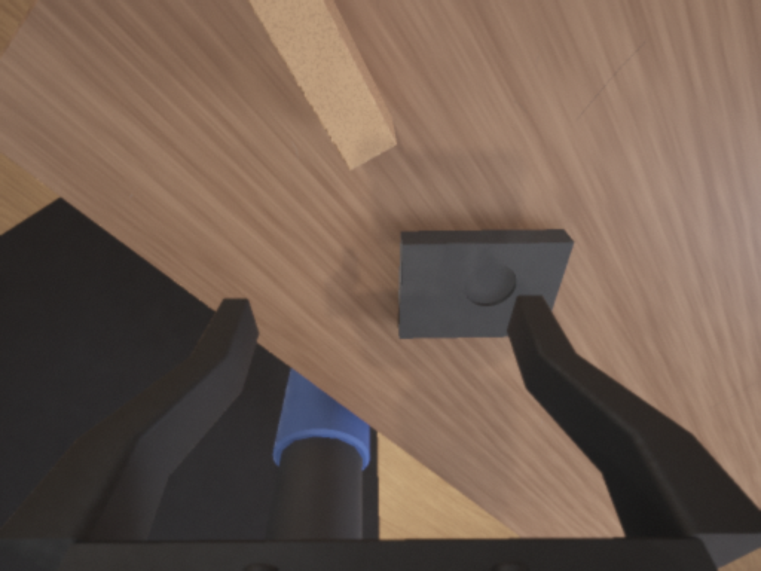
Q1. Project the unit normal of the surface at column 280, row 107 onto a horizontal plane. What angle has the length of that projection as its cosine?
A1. Around 90°.

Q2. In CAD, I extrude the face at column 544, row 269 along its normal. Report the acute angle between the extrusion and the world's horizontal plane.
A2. Around 90°.

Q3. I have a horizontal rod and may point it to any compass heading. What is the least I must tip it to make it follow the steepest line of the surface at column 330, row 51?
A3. Around 0°.

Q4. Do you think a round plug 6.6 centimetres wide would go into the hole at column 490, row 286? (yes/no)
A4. No.

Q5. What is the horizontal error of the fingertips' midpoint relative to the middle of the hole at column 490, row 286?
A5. Around 11.0 centimetres.

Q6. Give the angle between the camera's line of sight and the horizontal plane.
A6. Around 54°.

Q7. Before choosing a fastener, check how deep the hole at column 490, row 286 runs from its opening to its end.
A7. Around 0.3 centimetres.

